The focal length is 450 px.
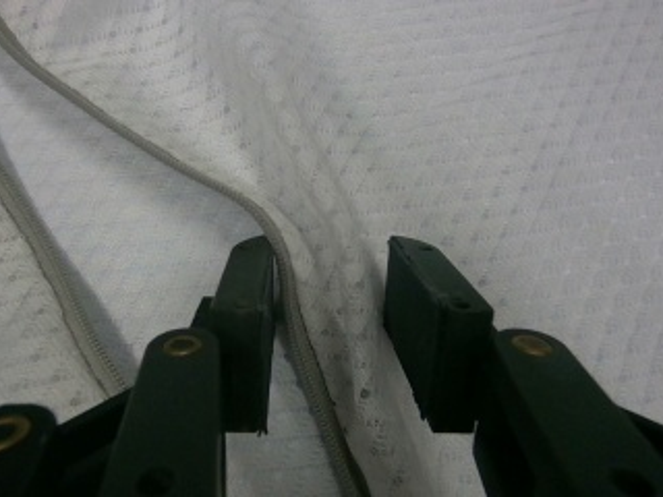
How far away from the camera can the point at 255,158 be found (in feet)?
0.333

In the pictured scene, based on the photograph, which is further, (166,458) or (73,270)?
(73,270)

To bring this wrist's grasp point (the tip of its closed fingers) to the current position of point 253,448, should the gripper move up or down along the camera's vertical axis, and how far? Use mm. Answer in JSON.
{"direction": "down", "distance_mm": 35}

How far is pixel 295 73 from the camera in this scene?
123 mm

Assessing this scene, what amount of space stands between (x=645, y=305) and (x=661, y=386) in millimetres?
19

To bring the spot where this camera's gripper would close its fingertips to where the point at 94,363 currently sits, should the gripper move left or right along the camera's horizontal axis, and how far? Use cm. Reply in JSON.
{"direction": "left", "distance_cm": 4.8}

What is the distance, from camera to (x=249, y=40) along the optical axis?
12.2 cm

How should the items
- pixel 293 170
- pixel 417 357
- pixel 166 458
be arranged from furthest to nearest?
pixel 293 170, pixel 417 357, pixel 166 458

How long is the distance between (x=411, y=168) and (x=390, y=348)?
0.052 meters

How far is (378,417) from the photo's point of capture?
0.088 m

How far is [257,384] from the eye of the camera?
7.0 cm

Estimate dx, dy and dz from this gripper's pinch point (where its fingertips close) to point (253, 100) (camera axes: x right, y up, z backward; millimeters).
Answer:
(-20, 46, -7)

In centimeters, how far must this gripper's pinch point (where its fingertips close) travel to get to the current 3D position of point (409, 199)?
2.7

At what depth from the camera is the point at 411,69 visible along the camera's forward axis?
12.7cm

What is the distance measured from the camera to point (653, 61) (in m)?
0.132

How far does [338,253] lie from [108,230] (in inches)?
2.40

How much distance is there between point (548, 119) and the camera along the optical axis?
0.126m

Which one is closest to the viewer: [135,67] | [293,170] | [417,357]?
[417,357]

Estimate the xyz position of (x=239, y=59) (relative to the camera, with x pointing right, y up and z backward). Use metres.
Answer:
(-0.025, 0.052, -0.122)

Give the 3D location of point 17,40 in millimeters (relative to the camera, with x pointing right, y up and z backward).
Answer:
(-88, 58, -118)

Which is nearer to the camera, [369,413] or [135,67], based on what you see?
[369,413]

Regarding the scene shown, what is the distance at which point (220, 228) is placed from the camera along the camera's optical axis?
10.0 cm

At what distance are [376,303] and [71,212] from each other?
0.081 metres

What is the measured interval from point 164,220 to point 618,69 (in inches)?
5.14

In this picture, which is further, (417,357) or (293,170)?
(293,170)

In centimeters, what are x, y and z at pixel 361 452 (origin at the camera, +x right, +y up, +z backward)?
(0.6, -3.9, -8.7)

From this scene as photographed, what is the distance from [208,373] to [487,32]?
12.3cm
